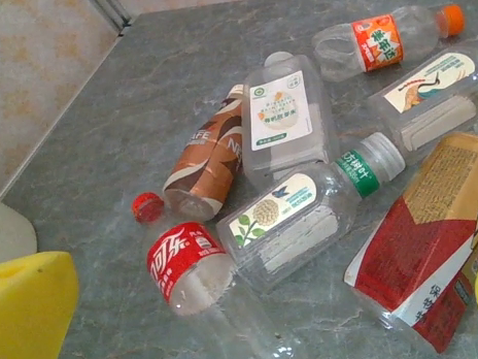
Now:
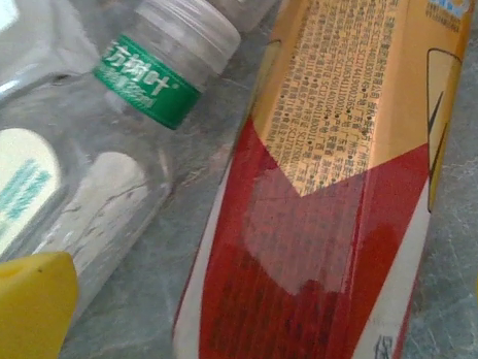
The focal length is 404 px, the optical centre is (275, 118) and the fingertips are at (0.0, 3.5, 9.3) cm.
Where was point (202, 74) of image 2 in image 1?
[383, 178]
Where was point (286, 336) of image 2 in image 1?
[396, 272]
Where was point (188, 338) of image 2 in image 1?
[355, 267]
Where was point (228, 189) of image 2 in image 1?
[386, 217]
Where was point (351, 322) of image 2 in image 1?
[423, 273]
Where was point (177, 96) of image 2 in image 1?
[369, 182]
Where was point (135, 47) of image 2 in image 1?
[358, 156]
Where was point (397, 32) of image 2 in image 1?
[471, 173]
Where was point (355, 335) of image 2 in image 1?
[424, 278]
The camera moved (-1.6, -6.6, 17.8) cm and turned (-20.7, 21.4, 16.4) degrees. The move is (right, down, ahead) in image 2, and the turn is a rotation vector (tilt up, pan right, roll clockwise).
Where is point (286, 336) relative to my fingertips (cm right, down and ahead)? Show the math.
In image 1: (396, 272)
Lens distortion: small
With the camera's turn undone = (396, 272) rotated by (20.7, -21.4, -16.4) degrees = (254, 101)
Parallax in y = 101 − 336 = -235 px
Pixels from centre = 101 − 118 = -17 px
Depth = (focal length × move down − pixels from centre × move ahead) ÷ parallax = (404 × (-6.6) − (-17) × 17.8) ÷ (-235) = (-2666.4 − (-302.6)) ÷ (-235) = -2363.8 ÷ (-235) = 10.1 cm
Right of the camera = (x − centre x) × depth ÷ focal length = (286 − 275) × 10.1 ÷ 404 = 0.3 cm
Down from the camera = (y − centre y) × depth ÷ focal length = (336 − 118) × 10.1 ÷ 404 = 5.4 cm
Offset = (right, down, depth) − fingertips = (0.3, 5.4, 10.1) − (0.0, 3.5, 9.3) = (0.3, 1.9, 0.8) cm
Would closing now pinch that exact spot? no
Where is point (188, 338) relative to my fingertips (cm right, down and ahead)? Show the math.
In image 1: (355, 267)
Lens distortion: small
With the camera's turn undone = (355, 267) rotated by (20.7, -21.4, -16.4) degrees = (218, 109)
Parallax in y = 109 − 338 = -229 px
Pixels from centre = 109 − 118 = -9 px
Depth = (focal length × move down − pixels from centre × move ahead) ÷ parallax = (404 × (-6.6) − (-9) × 17.8) ÷ (-229) = (-2666.4 − (-160.2)) ÷ (-229) = -2506.2 ÷ (-229) = 10.9 cm
Right of the camera = (x − centre x) × depth ÷ focal length = (188 − 275) × 10.9 ÷ 404 = -2.3 cm
Down from the camera = (y − centre y) × depth ÷ focal length = (338 − 118) × 10.9 ÷ 404 = 5.9 cm
Offset = (right, down, depth) − fingertips = (-2.3, 5.9, 10.9) − (0.0, 3.5, 9.3) = (-2.3, 2.4, 1.6) cm
Would closing now pinch that exact spot? no
